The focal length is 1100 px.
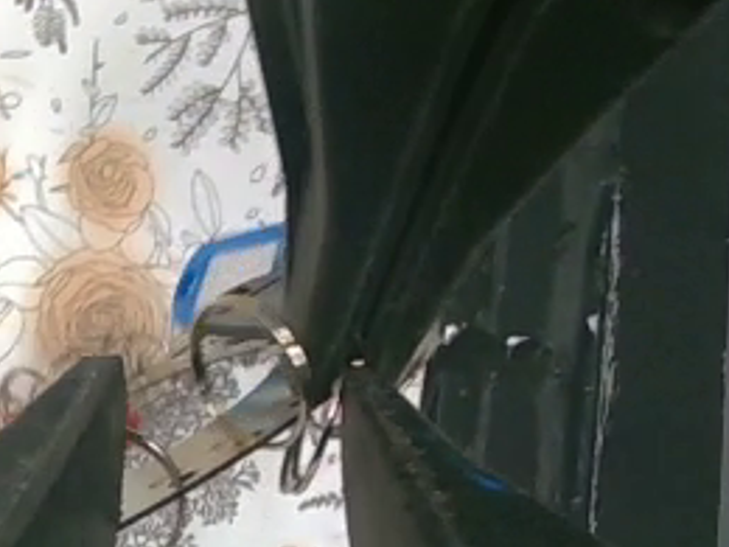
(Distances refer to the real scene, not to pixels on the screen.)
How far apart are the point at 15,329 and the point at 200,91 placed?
0.10 meters

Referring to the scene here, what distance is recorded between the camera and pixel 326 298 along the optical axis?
13.8cm

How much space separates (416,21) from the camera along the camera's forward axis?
4.12 inches

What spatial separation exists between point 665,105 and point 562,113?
333 millimetres

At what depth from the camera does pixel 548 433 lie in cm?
38.4

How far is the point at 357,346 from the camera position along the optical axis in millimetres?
146

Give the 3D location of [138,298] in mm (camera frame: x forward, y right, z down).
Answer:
(323, -67, 7)

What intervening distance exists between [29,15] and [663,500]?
269mm

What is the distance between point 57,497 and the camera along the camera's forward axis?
0.10m

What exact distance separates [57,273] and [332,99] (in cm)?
21.7

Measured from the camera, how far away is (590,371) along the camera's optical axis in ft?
1.30

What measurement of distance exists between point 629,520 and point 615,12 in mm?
314

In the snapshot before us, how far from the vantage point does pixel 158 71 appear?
1.107 feet

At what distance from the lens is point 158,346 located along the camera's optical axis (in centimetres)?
32.3

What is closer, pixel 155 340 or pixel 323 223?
pixel 323 223

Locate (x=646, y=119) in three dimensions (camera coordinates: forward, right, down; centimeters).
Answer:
(42.7, 10.5, -5.8)

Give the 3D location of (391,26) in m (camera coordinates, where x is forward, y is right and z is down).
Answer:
(0.105, 0.002, -0.023)

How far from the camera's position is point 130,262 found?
323 mm

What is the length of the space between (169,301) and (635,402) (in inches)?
6.86
